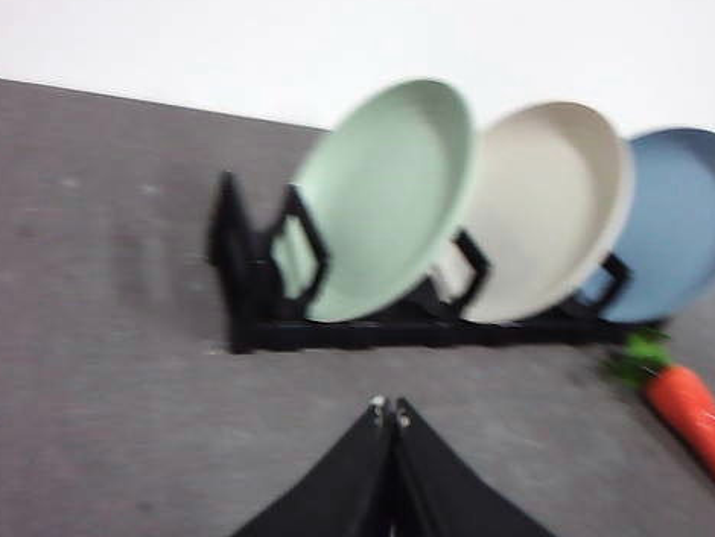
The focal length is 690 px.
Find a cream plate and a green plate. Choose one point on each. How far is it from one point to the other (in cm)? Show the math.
Cream plate: pixel (549, 206), depth ≈ 56.2 cm
Green plate: pixel (387, 193), depth ≈ 53.7 cm
Offset in the image plane ≈ 13.2 cm
Depth offset = 56.2 − 53.7 = 2.5 cm
Straight-line distance = √(offset in the image plane² + depth offset²) = √(13.2² + 2.5²) = 13.4 cm
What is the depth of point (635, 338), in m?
0.604
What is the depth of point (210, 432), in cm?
41.0
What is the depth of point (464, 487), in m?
0.095
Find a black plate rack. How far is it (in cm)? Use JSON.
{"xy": [349, 327], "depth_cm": 50.5}
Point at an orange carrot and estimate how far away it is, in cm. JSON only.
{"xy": [711, 438], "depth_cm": 50.7}
